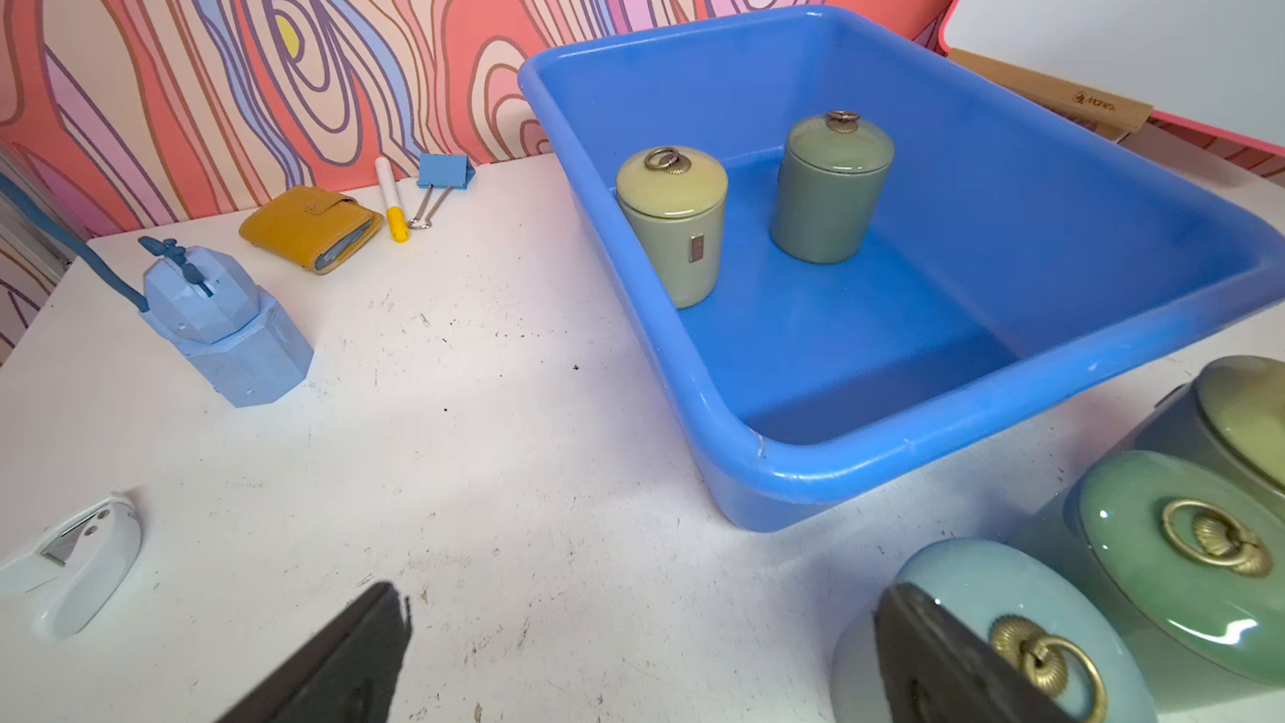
Question: To drag the blue basket at x=1045, y=264 toward the middle of the image, which side of it do you hold, right or left? Answer in JSON.
Answer: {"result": "left"}

Question: Would lifting the blue basket at x=1045, y=264 straight up in the picture leave it on the right side of the image? Answer in JSON.
Answer: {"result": "yes"}

Question: Should the operator aim the camera further left or right to push the green canister at x=836, y=161 out of the frame sooner? Answer in JSON.
Answer: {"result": "left"}

